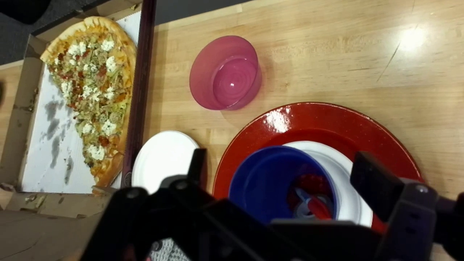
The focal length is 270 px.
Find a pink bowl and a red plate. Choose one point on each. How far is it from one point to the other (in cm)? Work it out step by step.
Pink bowl: at (226, 70), depth ≈ 44.7 cm
Red plate: at (326, 123), depth ≈ 34.1 cm
Gap across the image ≈ 16.0 cm
Depth gap = 44.7 - 34.1 = 10.6 cm
Distance = √(gap across the image² + depth gap²) = √(16.0² + 10.6²) = 19.2 cm
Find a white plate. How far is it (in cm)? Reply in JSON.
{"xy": [163, 160], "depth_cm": 47.7}
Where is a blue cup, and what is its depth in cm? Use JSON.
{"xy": [268, 171], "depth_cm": 26.2}
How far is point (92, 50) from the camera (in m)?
0.622
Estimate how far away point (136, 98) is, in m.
0.506
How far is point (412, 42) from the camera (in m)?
0.326
